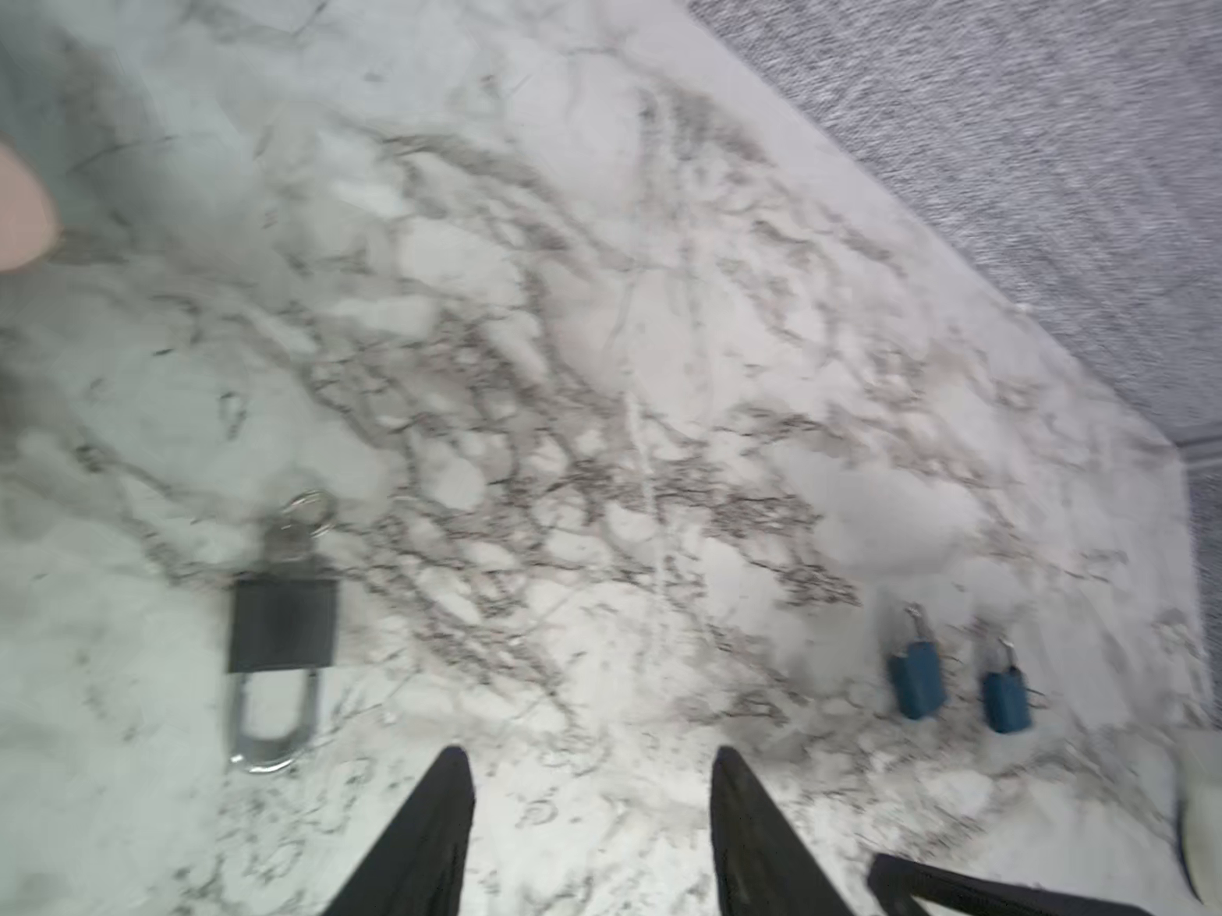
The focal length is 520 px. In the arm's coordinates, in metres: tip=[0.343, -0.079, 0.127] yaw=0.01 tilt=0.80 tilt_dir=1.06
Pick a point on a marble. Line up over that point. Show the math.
Marble: at (468, 264)
Where the gripper would land: (431, 683)
Gap right in the picture ~ 0.008 m
Gap up in the picture ~ 0.172 m
Picture right, in the arm's axes = (cos(yaw), sin(yaw)) = (cos(0.01), sin(0.01)) = (1.000, 0.010)
Picture up, in the arm's axes = (-sin(yaw), cos(yaw)) = (-0.010, 1.000)
Move = gap right * picture right + gap up * picture up = 0.008 * (1.000, 0.010) + 0.172 * (-0.010, 1.000) = (0.006, 0.172) m
New position = tip + move = (0.343, -0.079) + (0.006, 0.172) = (0.349, 0.093) m
Length of the move = sqrt(0.006**2 + 0.172**2) = 0.172 m
Lined up before moving (within 0.02 m)? 0.172 >= 0.02, so no
